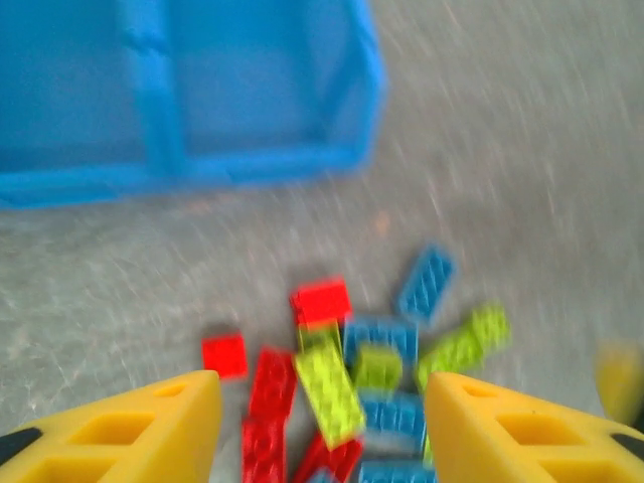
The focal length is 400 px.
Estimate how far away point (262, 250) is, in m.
0.342
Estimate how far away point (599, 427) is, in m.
0.065
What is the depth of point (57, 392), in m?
0.287
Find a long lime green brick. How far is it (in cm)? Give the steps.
Position in the image: (320, 369)
Endpoints: (313, 348), (348, 438)
Span in pixels = sqrt((348 - 313)^2 + (438 - 348)^2) = 97 px
Physical span: about 6.9 cm
Depth = focal length * physical span / span in pixels = 400 * 6.9 / 97 = 28.5 cm
